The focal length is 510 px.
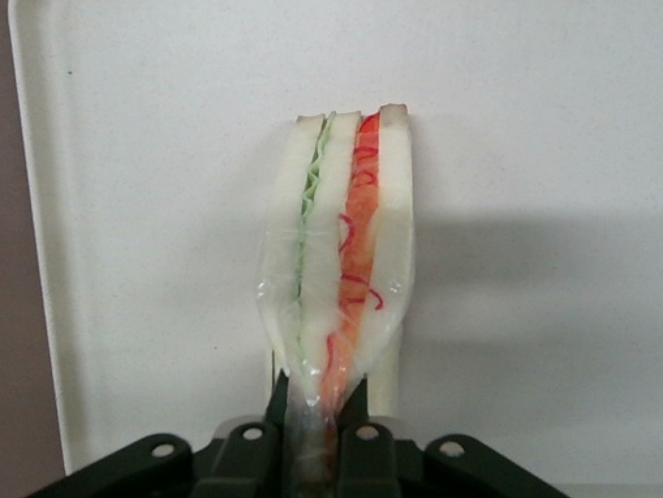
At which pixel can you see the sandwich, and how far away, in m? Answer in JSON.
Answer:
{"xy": [340, 260], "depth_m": 0.146}

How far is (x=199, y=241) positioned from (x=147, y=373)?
70 mm

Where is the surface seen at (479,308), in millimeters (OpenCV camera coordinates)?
(68, 27, 229)

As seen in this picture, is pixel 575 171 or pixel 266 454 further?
pixel 575 171

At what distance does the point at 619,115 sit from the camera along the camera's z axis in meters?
0.207

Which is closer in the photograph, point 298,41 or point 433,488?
point 433,488

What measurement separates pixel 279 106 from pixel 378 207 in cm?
8.6

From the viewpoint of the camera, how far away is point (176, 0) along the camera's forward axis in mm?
211

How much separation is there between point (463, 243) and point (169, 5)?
161 mm

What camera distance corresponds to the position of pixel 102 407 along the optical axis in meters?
0.253

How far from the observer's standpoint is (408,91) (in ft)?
0.694

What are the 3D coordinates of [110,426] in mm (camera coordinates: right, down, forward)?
(-108, 87, 255)

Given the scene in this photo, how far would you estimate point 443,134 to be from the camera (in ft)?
0.703

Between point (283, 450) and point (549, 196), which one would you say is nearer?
point (283, 450)

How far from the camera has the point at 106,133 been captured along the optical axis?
22.6 centimetres

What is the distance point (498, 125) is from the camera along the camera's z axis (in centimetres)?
21.2

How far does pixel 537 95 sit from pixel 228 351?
18.0 centimetres

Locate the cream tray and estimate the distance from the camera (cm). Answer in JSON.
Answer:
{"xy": [593, 108], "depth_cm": 20.7}

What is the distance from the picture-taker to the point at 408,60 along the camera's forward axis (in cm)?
20.9
